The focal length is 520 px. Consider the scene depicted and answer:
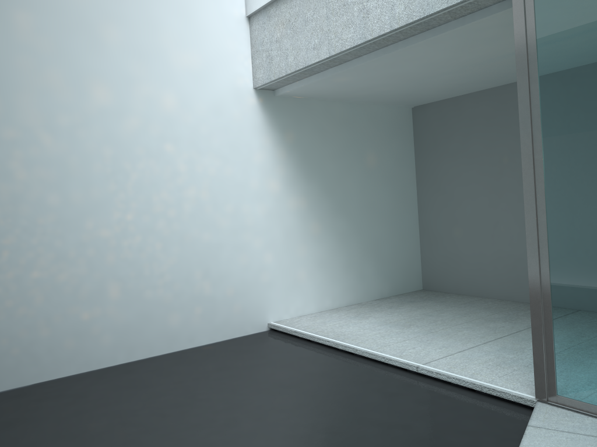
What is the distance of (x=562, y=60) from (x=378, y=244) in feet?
10.4

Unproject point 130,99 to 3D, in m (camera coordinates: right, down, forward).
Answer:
(-1.26, -0.80, 3.86)

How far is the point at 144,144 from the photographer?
12.8ft

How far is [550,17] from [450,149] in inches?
115

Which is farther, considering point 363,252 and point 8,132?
point 363,252

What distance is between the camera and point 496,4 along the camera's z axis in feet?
9.18

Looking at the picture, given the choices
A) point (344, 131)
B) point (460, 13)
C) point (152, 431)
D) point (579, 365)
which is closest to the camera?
point (579, 365)

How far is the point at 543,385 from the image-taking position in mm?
2495

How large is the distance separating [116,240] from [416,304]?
278 centimetres

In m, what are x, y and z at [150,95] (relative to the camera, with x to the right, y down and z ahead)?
(-1.13, -0.84, 3.95)

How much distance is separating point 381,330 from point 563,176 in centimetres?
206

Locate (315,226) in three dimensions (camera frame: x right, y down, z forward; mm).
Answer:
(161, 198, 4833)

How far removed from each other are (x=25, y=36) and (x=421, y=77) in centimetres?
294

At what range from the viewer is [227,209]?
4.30 m

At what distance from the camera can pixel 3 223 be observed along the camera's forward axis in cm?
335

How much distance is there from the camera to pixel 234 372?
3399mm

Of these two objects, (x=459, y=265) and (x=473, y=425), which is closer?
(x=473, y=425)

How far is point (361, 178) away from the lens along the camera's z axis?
5188 millimetres

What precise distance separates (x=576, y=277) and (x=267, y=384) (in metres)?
1.82

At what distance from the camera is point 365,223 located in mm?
5200

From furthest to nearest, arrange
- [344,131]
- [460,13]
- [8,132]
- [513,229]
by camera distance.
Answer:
[344,131] → [513,229] → [8,132] → [460,13]

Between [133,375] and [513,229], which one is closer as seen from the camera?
[133,375]

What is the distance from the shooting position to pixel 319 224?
4.86 metres
